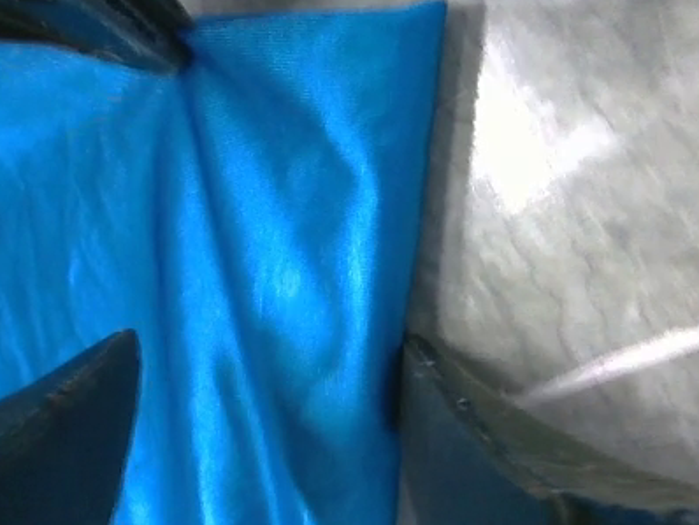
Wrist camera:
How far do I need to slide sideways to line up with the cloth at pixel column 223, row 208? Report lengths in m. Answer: left: 0.011 m
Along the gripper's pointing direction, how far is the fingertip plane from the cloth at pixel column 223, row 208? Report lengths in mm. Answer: 36 mm
